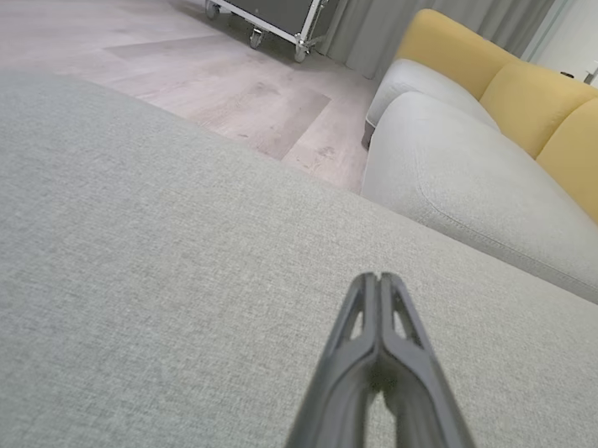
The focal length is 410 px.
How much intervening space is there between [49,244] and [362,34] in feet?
11.824

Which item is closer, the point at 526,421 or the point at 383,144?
the point at 526,421

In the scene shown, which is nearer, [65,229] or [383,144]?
[65,229]

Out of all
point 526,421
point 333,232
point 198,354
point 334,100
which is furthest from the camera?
point 334,100

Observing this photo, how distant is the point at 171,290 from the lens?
21.5 centimetres

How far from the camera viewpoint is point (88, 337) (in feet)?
0.591

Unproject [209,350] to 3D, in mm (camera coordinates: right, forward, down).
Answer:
(-40, 191, 57)

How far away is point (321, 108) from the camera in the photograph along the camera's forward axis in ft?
6.874

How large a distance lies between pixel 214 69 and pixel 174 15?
0.763m

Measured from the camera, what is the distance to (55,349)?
6.77 inches

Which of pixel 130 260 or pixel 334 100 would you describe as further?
pixel 334 100

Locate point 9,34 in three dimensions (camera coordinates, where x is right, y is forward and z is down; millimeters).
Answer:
(-843, 1378, -558)

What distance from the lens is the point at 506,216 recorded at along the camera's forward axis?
63.3cm

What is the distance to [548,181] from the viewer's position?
106.5 cm

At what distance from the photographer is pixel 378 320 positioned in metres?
0.084

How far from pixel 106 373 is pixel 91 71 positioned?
1427 mm

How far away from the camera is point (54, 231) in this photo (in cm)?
22.6

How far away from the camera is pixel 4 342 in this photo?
16.8 cm

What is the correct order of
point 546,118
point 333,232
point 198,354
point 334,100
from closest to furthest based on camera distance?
point 198,354
point 333,232
point 546,118
point 334,100

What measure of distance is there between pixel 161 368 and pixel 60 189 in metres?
0.134

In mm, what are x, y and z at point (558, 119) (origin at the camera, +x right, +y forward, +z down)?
(1025, 1503, -423)

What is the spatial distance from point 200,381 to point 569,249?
676 mm

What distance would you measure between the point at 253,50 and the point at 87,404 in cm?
259.8
